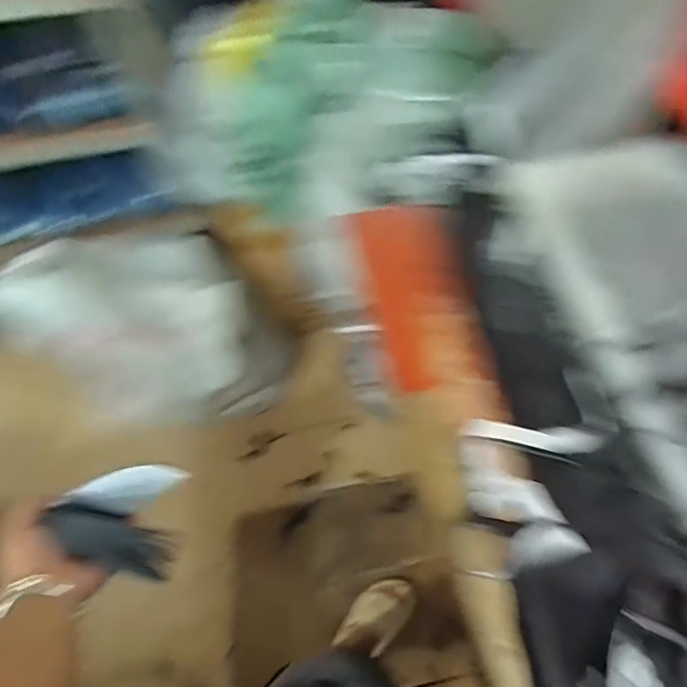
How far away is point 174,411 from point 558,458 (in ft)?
4.33

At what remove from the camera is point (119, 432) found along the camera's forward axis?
1627 mm

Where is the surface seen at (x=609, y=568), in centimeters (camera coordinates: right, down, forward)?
(25.6, 21.7, 42.7)

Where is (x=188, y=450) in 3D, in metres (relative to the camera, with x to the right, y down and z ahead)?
(-0.450, 0.346, 1.622)

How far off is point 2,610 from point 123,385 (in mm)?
1190

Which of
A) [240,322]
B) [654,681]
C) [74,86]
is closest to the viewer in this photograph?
[654,681]

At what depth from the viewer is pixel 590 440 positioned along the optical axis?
492 mm

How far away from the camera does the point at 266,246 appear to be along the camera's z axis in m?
1.54

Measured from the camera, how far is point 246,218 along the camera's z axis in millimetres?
1486

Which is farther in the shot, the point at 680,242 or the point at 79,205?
the point at 79,205

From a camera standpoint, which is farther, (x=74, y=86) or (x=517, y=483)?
(x=74, y=86)

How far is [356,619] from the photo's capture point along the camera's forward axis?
1175mm

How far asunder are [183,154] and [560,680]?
57.97 inches

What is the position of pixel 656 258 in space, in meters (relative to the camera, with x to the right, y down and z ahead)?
(0.377, -0.099, 0.563)

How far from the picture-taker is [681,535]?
0.41 m

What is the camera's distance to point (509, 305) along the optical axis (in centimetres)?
61.0

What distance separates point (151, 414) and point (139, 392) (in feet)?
0.23

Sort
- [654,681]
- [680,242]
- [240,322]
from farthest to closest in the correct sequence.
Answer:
[240,322], [680,242], [654,681]

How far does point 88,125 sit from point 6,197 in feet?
1.11

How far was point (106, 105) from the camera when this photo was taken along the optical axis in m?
1.37

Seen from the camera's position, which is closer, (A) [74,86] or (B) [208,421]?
(A) [74,86]

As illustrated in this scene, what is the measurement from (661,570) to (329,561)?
3.099 feet

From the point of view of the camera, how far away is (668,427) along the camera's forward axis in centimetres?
47.0
